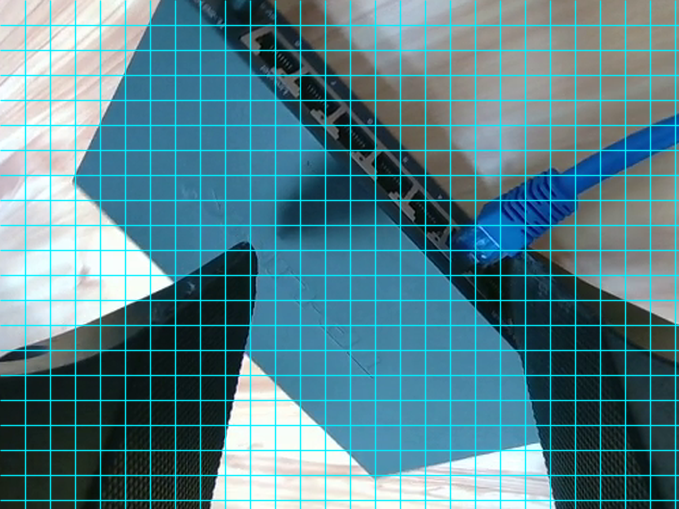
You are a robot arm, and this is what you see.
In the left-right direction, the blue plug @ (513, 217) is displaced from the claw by 31 millimetres to the right.
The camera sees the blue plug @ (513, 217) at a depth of 122 millimetres.
